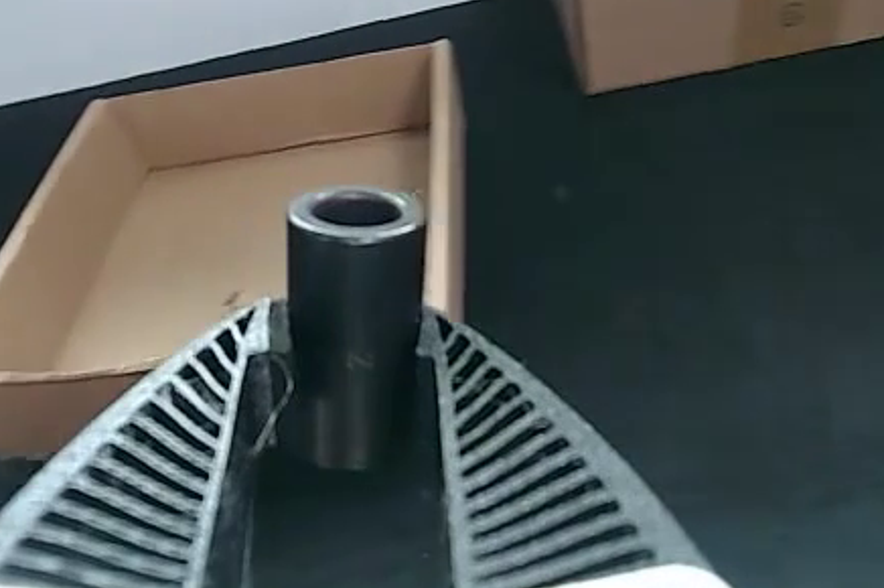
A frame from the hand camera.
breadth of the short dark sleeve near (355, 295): 2 cm.
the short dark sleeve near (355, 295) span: 4 cm.
